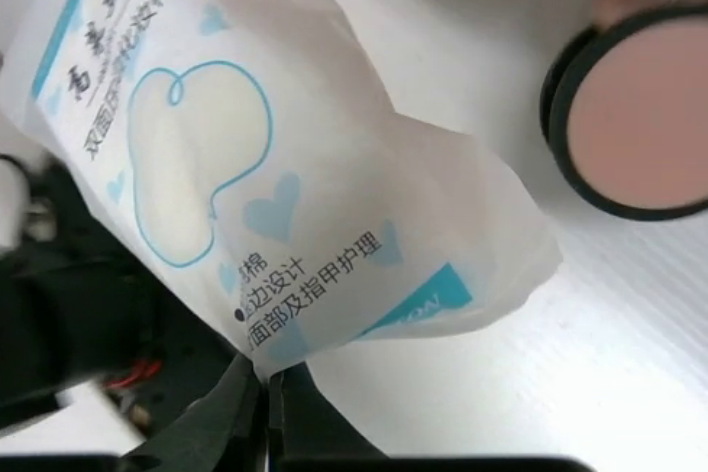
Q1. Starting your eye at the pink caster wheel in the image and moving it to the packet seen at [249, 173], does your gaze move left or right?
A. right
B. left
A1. B

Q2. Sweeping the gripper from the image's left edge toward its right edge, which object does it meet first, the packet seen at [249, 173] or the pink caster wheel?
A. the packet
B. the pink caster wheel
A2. A

